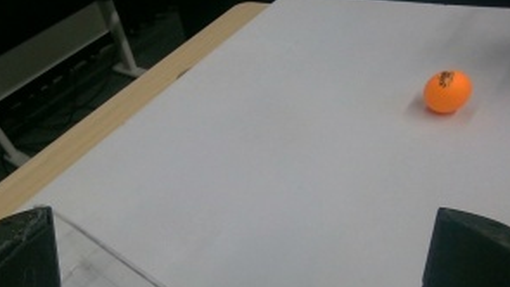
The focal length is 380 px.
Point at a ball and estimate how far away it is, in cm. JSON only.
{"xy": [446, 90], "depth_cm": 35.2}
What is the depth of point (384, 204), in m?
0.322
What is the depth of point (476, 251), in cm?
6.9
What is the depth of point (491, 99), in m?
0.381
